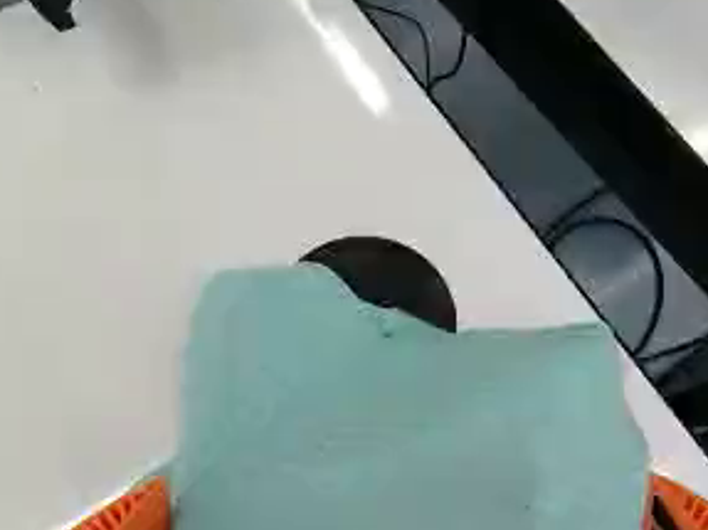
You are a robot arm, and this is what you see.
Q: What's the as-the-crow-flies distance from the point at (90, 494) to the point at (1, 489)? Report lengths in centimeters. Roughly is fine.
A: 4 cm
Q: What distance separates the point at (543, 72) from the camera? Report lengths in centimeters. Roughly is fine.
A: 36 cm
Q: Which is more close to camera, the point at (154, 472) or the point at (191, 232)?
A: the point at (154, 472)
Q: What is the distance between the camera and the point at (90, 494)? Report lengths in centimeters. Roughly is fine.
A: 26 cm
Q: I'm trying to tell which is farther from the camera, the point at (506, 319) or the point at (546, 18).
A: the point at (546, 18)
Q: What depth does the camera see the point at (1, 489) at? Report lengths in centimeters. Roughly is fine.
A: 27 cm
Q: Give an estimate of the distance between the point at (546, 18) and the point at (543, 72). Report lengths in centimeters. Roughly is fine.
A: 3 cm
